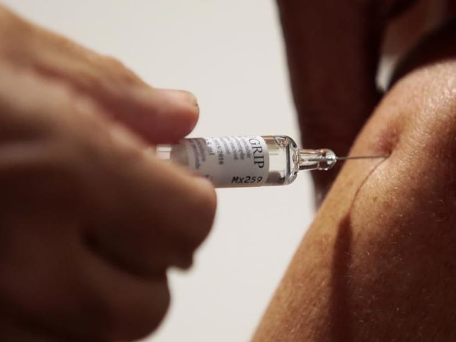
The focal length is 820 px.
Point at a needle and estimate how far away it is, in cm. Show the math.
Pixel: (360, 157)
Endpoints: (336, 158), (388, 156)
Apparent size = √((388 − 336)² + (158 − 156)²) = 52 px
Physical size ≈ 1.1 cm
Distance = focal length × physical size / apparent size = 820 × 1.1 / 52 = 17.3 cm
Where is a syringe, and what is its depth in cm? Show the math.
Pixel: (249, 158)
Endpoints: (159, 155), (386, 156)
Apparent size = √((386 − 159)² + (156 − 155)²) = 227 px
Physical size ≈ 4.1 cm
Distance = focal length × physical size / apparent size = 820 × 4.1 / 227 = 14.8 cm
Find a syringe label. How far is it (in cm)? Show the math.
Pixel: (229, 160)
Endpoints: (187, 153), (268, 165)
Apparent size = √((268 − 187)² + (165 − 153)²) = 82 px
Physical size ≈ 1.4 cm
Distance = focal length × physical size / apparent size = 820 × 1.4 / 82 = 14.0 cm
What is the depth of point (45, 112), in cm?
11.0
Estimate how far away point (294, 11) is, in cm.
20.5
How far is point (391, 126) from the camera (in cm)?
16.9
